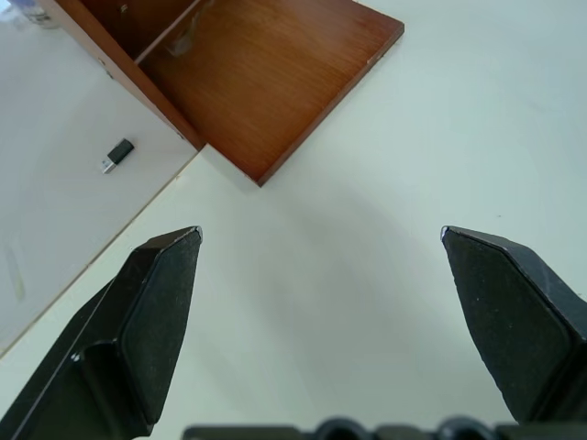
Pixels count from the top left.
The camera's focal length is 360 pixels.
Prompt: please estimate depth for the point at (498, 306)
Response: It's 77 mm away.

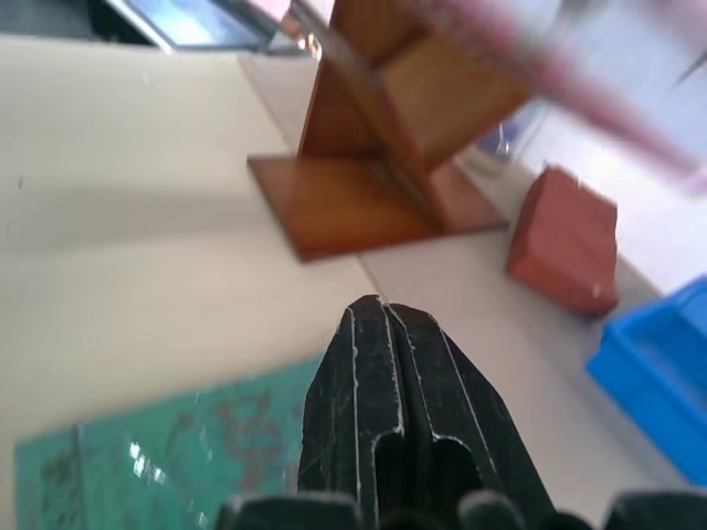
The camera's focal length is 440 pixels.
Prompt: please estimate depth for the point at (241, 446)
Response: It's 277 mm away.

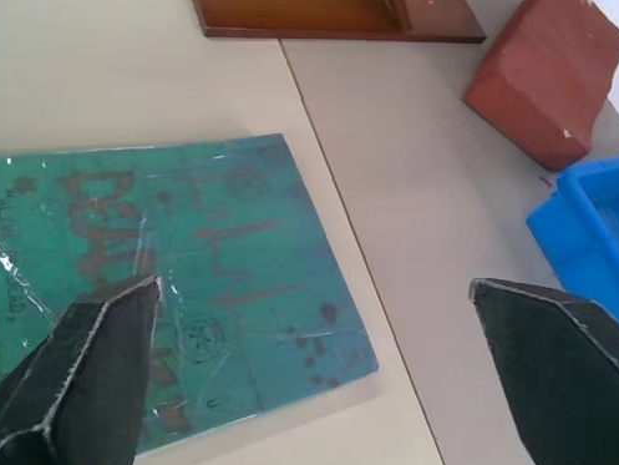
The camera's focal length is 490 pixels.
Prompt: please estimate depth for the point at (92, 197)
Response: It's 265 mm away.

